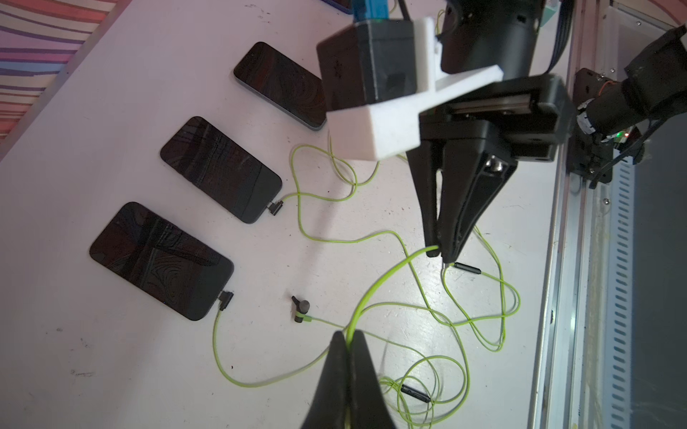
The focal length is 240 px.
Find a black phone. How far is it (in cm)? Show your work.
Position in the image: (141, 247)
Edge pixels: (107, 225), (218, 294)
Span in pixels = √((218 − 107)² + (294 − 225)²) = 131 px
Physical span ≈ 15.0 cm
Distance from the camera = focal length × physical span ÷ span in pixels = 240 × 15.0 ÷ 131 = 27.5 cm
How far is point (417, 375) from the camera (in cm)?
28.5
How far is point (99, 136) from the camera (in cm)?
30.8
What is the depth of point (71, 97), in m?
0.316
